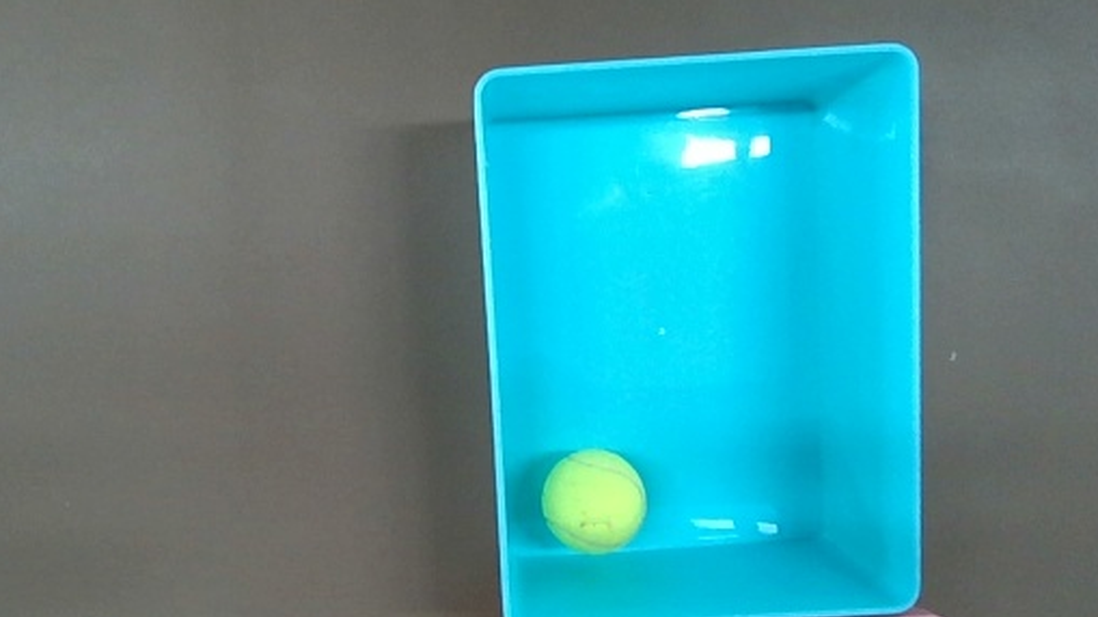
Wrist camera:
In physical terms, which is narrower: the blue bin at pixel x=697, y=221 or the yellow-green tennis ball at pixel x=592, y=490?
The yellow-green tennis ball

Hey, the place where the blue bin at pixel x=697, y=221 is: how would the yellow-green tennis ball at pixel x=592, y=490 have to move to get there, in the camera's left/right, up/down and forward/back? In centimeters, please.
Right: 7.9 centimetres, up: 17.2 centimetres, forward: 4.2 centimetres

